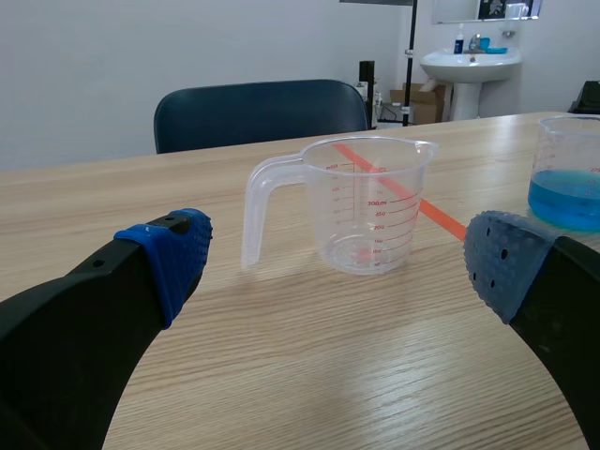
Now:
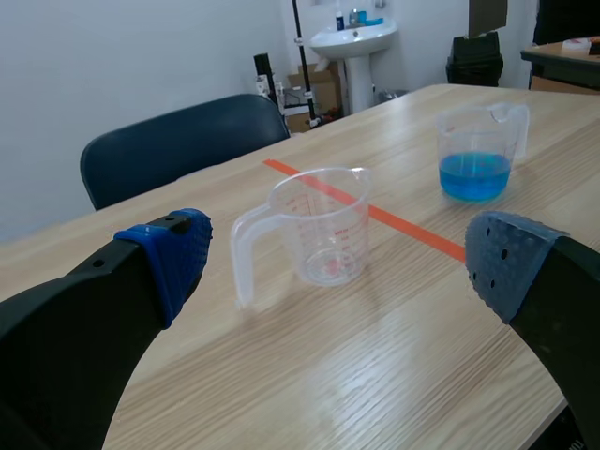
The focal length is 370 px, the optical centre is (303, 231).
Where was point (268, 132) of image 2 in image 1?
[347, 121]
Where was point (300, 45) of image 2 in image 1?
[409, 57]
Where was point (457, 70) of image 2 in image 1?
hidden
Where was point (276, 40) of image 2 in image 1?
[386, 55]
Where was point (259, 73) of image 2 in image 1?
[360, 79]
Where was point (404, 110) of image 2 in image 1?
[507, 127]
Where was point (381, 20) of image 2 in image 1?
[504, 49]
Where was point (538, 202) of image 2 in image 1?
out of view
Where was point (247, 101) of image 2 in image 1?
[333, 87]
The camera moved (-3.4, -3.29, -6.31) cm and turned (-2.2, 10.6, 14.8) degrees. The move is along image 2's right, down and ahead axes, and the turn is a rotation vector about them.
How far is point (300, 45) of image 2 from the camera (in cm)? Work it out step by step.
In image 1: (409, 57)
Lens distortion: small
Without the rotation = (409, 57) rotated by (2.2, -10.6, -14.8) degrees = (291, 31)
Shift in y = 31 − 45 = -14 px
Pixels from centre = 31 − 231 = -200 px
Depth = (focal length × move down − pixels from centre × move ahead) / shift = (370 × (-3.29) − (-200) × (-6.31)) / (-14) = (-1217.3 − 1262) / (-14) = -2479.3 / (-14) = 177.1 cm
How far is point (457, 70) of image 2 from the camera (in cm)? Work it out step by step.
In image 1: hidden, so can't triangulate
Depth by eye ≈ 233.0 cm
